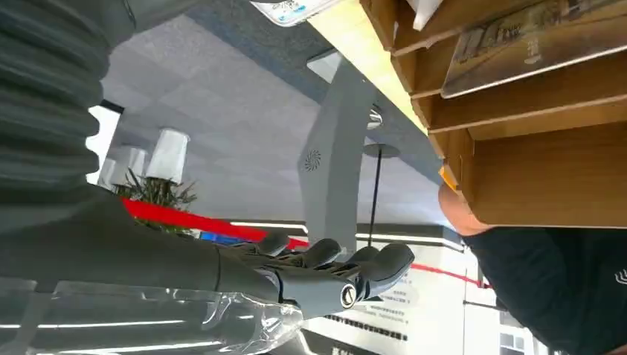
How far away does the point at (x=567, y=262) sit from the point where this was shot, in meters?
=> 0.603 m
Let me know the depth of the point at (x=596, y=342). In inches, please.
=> 23.2 in
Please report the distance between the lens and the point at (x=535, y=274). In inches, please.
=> 23.0 in
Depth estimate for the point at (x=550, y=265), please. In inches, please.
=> 22.8 in
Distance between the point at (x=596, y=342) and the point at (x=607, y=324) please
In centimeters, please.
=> 4.0 cm
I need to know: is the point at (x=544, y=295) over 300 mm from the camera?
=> yes
